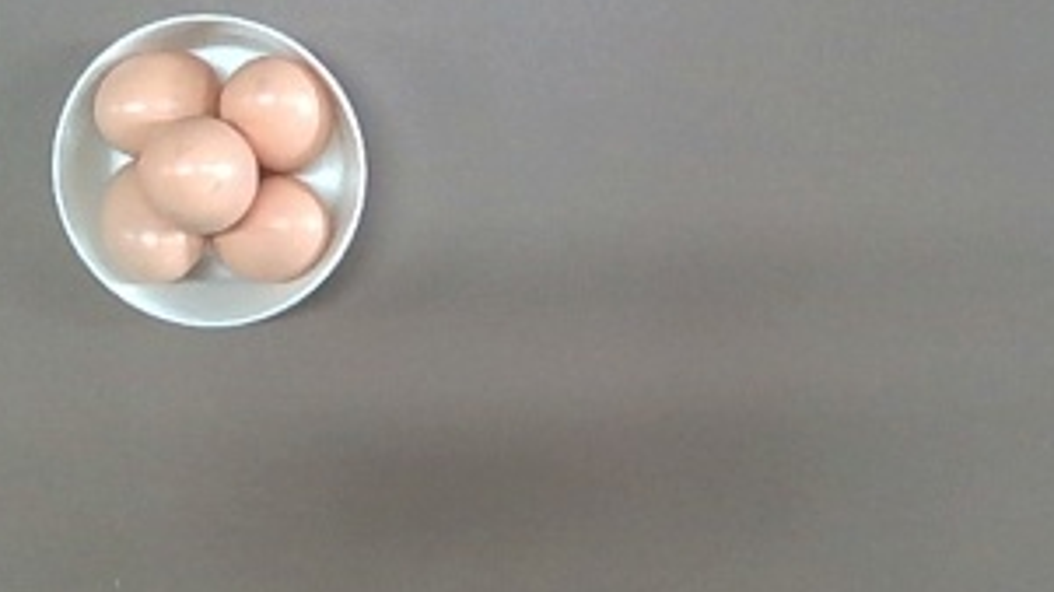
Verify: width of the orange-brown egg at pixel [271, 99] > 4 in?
no
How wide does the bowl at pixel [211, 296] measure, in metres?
It's about 0.120 m across.
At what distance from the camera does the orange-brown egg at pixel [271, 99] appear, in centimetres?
Roughly 51.0 cm.
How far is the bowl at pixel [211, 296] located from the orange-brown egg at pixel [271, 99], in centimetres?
I get 8.4 cm.
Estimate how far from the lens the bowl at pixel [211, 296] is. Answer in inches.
The depth is 21.0 in.
